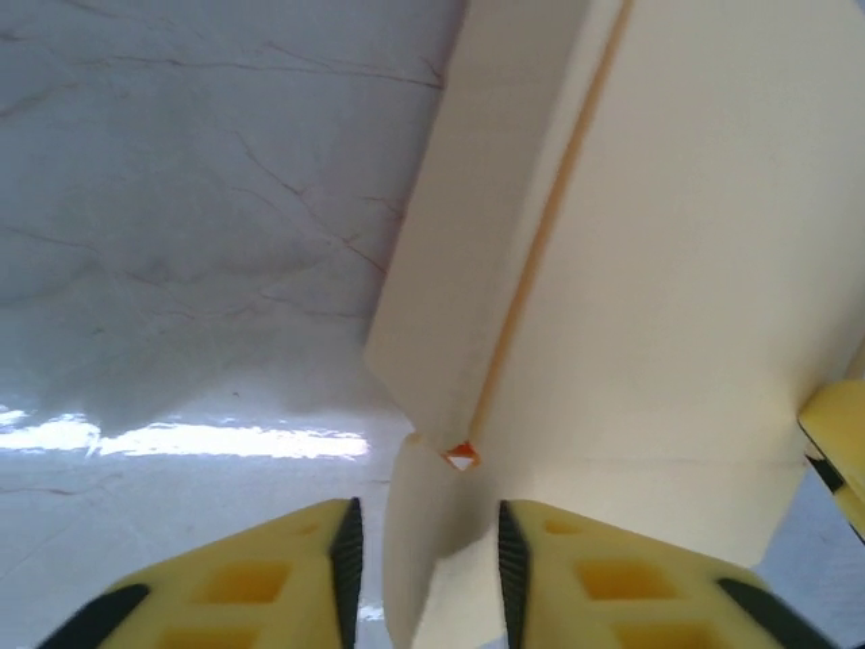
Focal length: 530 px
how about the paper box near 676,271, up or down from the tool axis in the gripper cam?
up

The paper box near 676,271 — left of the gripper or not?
no

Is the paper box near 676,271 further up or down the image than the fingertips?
up

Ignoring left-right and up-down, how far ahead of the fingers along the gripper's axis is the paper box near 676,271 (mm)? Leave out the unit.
29

